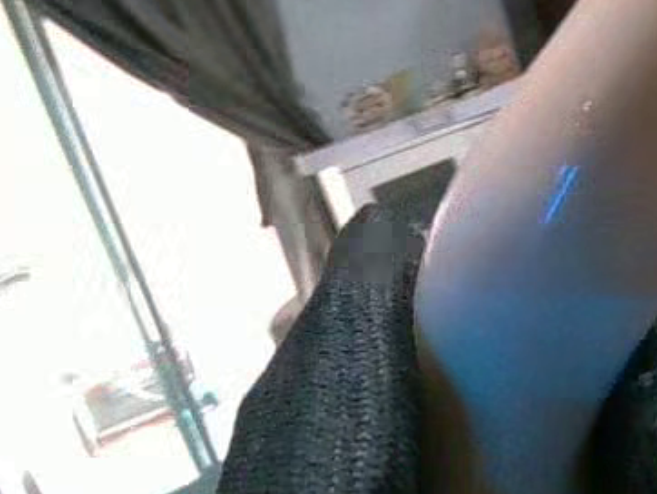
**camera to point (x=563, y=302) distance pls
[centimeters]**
6.1

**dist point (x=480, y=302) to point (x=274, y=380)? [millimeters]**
19

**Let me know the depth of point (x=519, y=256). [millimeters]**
61

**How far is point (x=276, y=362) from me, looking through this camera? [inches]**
2.8

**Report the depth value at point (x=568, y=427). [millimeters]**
67

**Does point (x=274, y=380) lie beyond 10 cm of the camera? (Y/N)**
N

